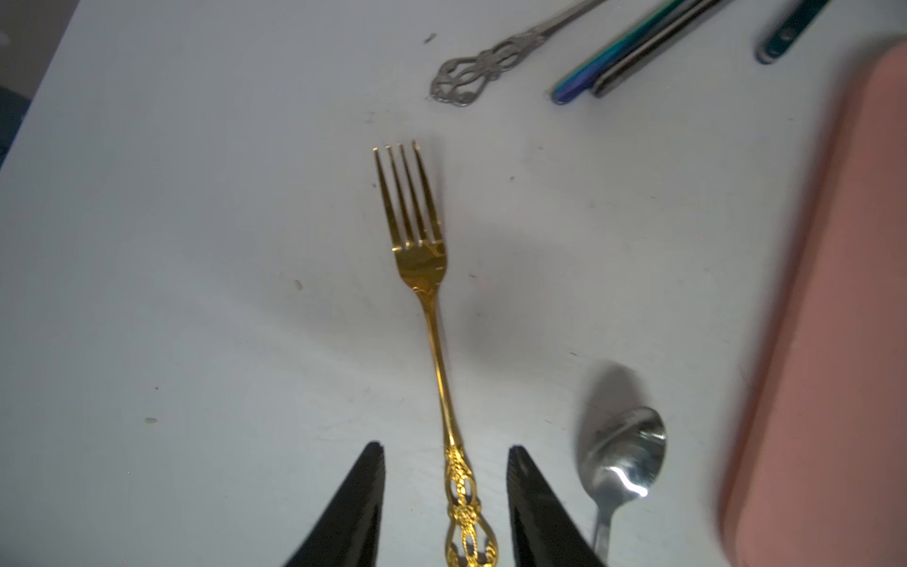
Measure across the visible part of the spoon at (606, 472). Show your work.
Real size: about 3.5 cm
Edge pixels: (579, 456), (645, 495)
Size in pixels = sqrt((645 - 579)^2 + (495 - 456)^2) = 77 px
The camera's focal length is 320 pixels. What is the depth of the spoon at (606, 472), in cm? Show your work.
Depth = focal length * real size / size in pixels = 320 * 3.5 / 77 = 14.5 cm
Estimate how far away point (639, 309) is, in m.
0.16
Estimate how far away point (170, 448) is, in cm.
16.5
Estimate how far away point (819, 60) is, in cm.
16.6
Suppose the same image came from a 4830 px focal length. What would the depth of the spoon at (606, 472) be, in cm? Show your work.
Depth = focal length * real size / size in pixels = 4830 * 3.5 / 77 = 219.5 cm
